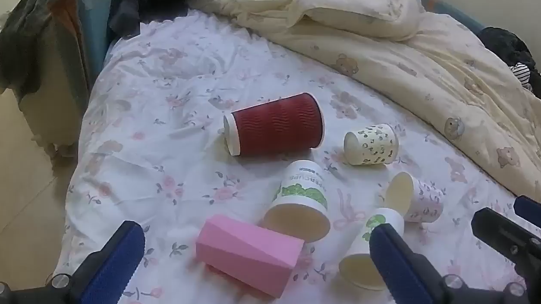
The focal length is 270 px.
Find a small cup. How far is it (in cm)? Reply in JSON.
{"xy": [296, 213], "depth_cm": 26.1}
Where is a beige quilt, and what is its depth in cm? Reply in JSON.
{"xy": [418, 57], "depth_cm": 59.7}
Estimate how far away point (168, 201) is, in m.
0.304
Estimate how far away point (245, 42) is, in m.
0.627
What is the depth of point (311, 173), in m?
0.299
